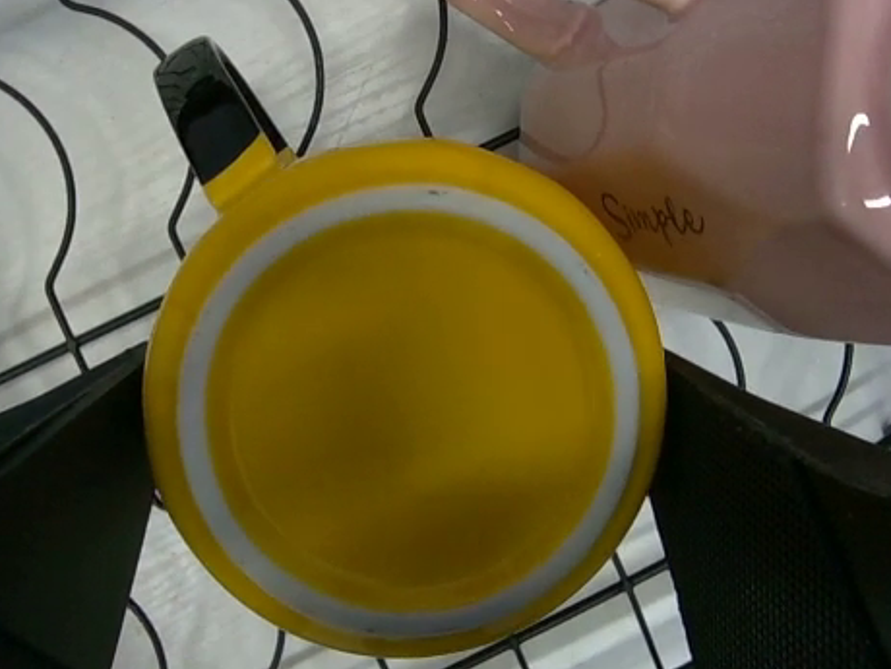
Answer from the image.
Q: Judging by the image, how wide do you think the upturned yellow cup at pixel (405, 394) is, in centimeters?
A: 7.7 centimeters.
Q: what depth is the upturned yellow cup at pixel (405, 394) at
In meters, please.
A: 0.115 meters.
